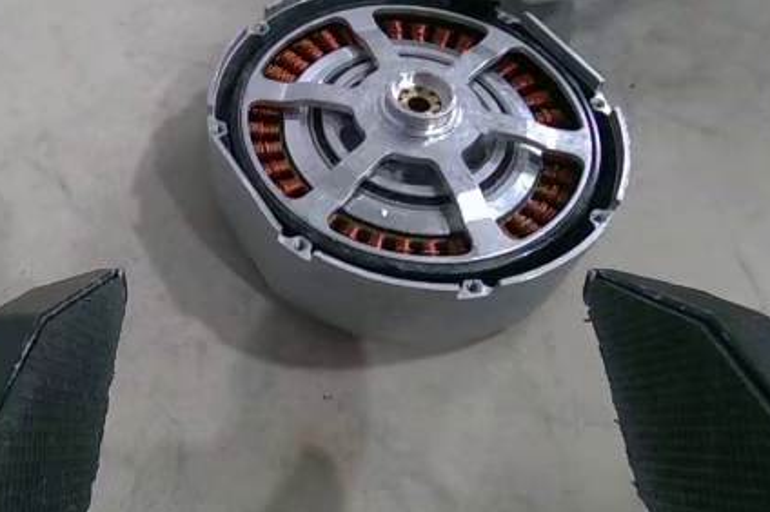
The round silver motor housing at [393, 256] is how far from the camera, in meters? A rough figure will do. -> approximately 0.14 m
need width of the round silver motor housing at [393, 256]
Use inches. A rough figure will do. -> approximately 4 in
